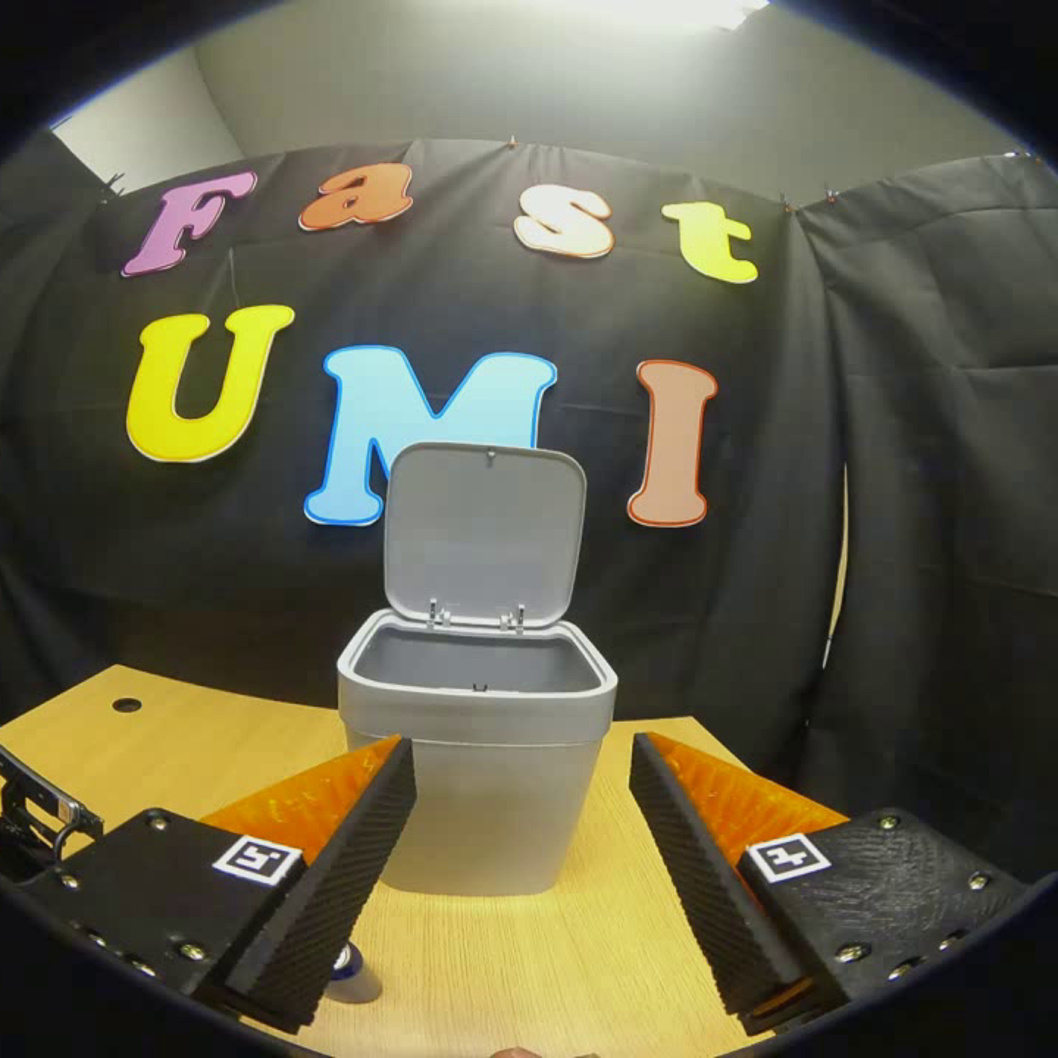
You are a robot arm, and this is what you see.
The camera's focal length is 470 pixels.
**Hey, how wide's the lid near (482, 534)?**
0.194 metres

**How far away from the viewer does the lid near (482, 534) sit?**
0.453 metres

